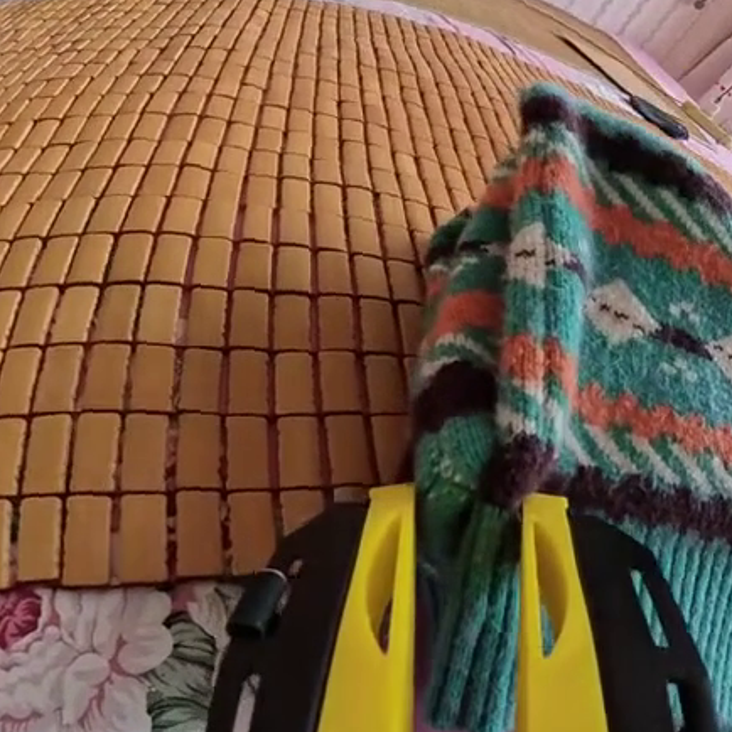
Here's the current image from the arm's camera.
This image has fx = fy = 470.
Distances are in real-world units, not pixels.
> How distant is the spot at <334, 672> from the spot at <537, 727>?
1.3 in.
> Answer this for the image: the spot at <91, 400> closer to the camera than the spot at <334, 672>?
No.
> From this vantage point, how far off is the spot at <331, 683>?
2.6 in.
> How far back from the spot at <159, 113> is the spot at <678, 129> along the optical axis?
18.3 in.
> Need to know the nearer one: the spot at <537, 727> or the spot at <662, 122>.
The spot at <537, 727>.
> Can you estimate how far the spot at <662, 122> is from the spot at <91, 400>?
42.7 in.
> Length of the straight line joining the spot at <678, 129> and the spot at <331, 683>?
45.2 in.
